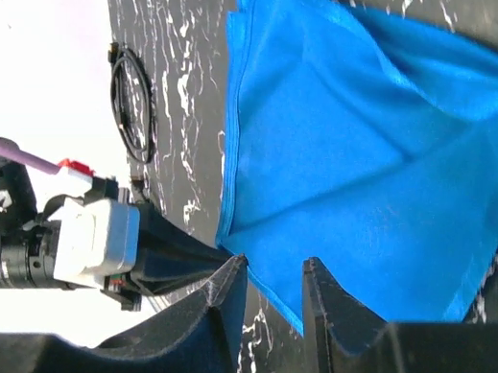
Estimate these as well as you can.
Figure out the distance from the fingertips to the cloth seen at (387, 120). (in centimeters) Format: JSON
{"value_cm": 11.3}
